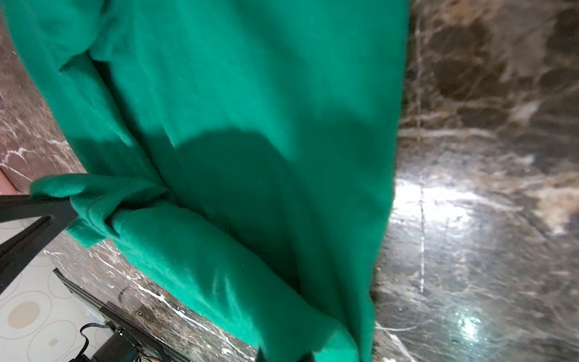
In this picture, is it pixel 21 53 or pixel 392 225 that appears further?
pixel 21 53

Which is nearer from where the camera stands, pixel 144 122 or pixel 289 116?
pixel 289 116

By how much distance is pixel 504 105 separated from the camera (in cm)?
7.9

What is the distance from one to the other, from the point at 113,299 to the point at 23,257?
14.47 inches

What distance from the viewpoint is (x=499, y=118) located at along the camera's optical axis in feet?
0.264

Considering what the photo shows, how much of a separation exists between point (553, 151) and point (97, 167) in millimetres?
243

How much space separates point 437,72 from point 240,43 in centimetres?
6.3

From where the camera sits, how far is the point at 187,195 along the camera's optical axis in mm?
156

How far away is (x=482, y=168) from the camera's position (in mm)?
89

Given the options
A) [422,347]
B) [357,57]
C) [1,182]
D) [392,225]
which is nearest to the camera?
[357,57]

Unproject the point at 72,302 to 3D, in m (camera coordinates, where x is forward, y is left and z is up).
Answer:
(0.709, 0.582, -0.305)

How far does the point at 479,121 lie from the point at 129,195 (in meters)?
0.165

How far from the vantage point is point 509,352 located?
0.118 metres

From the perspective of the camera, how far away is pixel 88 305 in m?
0.641

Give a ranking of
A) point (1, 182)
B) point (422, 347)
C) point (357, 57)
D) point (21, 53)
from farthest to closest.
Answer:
point (1, 182), point (21, 53), point (422, 347), point (357, 57)

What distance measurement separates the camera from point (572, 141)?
7.5cm

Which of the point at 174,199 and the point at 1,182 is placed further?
the point at 1,182

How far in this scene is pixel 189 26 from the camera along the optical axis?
103 mm

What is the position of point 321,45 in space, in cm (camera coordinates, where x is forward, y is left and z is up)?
(8.8, -1.0, 3.9)

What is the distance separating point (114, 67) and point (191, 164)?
5.8 cm

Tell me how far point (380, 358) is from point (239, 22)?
0.184 m

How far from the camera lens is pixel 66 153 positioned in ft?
0.804

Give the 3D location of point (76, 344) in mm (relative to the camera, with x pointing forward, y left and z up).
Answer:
(728, 592, -423)
